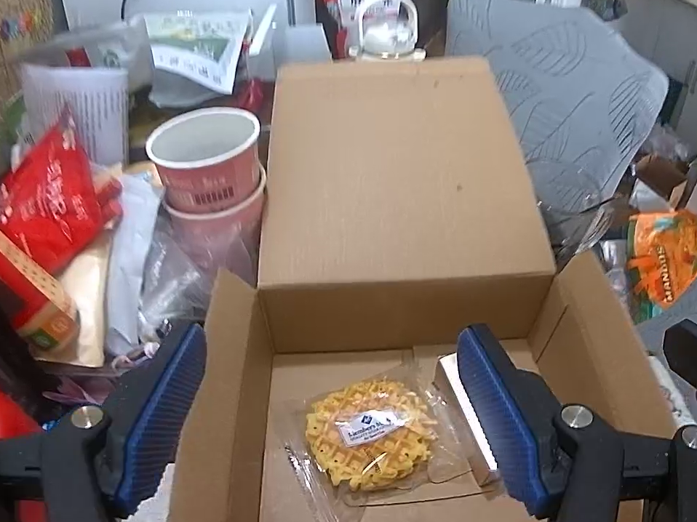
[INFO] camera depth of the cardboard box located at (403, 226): 34.1 centimetres
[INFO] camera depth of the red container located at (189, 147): 34.8 centimetres
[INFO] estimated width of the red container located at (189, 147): 7.3 centimetres
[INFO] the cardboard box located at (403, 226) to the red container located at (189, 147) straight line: 18.1 centimetres
